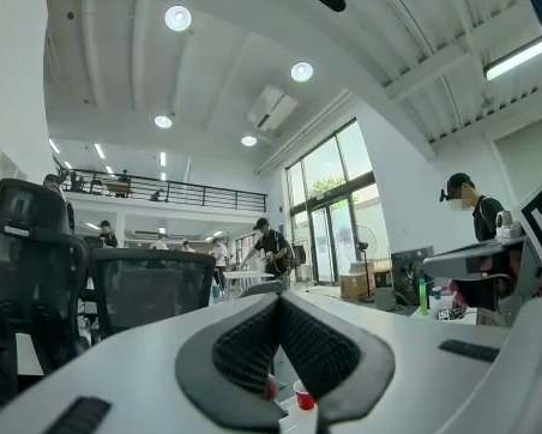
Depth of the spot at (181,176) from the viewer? It's roughly 17.9 ft from the lens.
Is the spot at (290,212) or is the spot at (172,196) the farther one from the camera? The spot at (290,212) lies farther out.
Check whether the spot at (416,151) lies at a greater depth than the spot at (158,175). no
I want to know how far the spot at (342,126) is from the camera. Somewhere near 15.2 ft.
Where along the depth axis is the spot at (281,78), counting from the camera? 11.8 ft, roughly.
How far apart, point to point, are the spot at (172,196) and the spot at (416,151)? Somewhere around 20.8 ft.
